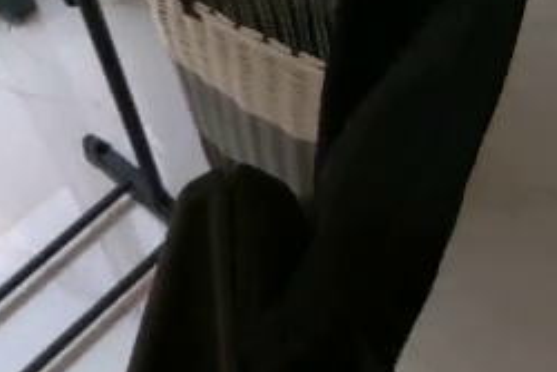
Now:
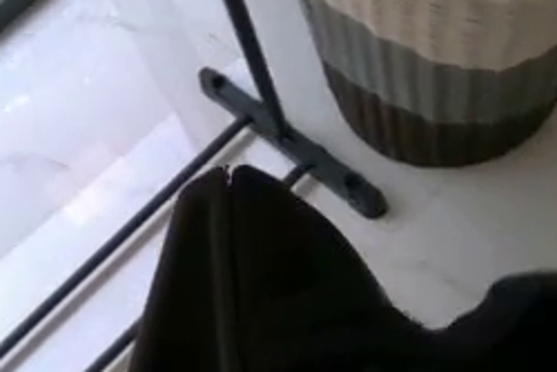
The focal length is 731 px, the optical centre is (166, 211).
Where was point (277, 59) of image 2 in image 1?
[157, 129]
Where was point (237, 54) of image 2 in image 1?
[116, 120]
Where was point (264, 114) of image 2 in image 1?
[142, 181]
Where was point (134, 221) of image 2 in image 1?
[10, 283]
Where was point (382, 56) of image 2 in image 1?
[251, 131]
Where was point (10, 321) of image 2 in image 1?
out of view
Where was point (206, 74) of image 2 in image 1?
[90, 140]
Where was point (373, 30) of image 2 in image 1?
[242, 105]
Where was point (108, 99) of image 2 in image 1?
out of view
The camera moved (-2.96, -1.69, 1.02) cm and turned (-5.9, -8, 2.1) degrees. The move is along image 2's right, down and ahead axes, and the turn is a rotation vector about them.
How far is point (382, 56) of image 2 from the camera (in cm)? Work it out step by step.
Same point in image 1: (251, 131)
Lens distortion: small
Corrected for the turn = (251, 131) rotated by (5.9, 8, -2.1) degrees = (355, 45)
Disparity in x = 355 - 382 = -27 px
Pixels from centre = 355 - 166 = 189 px
Depth = (focal length * move right - pixels from centre * move ahead) / disparity = (731 * (-2.96) - 189 * 1.02) / (-27) = (-2163.76 - 192.78) / (-27) = -2356.54 / (-27) = 87.3 cm
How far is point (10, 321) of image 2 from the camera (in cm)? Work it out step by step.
Same point in image 1: out of view, so can't triangulate
Depth by eye ~ 113.0 cm
